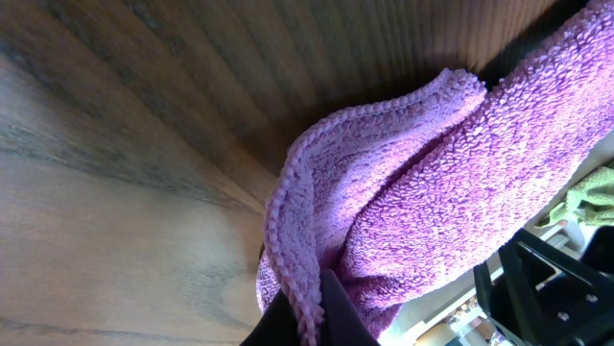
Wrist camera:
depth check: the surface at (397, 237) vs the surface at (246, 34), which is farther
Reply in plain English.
Between the surface at (246, 34) and the surface at (397, 237), the one that lies farther from the camera is the surface at (397, 237).
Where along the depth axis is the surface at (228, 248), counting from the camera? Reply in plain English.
The surface at (228, 248) lies at roughly 4.7 inches from the camera.
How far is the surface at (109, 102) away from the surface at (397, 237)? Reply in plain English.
As the crow flies, the surface at (109, 102) to the surface at (397, 237) is 4.3 inches.
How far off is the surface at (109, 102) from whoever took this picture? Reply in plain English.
The range from the camera to the surface at (109, 102) is 2.4 inches.
